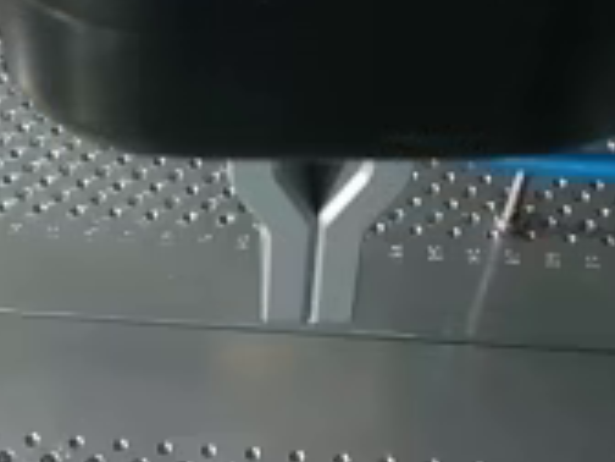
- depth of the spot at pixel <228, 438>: 19.7 inches
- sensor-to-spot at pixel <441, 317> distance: 21.9 inches
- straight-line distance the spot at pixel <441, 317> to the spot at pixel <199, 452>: 5.6 inches
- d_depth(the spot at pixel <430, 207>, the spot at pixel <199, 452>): 4.3 inches
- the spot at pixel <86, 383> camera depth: 20.2 inches
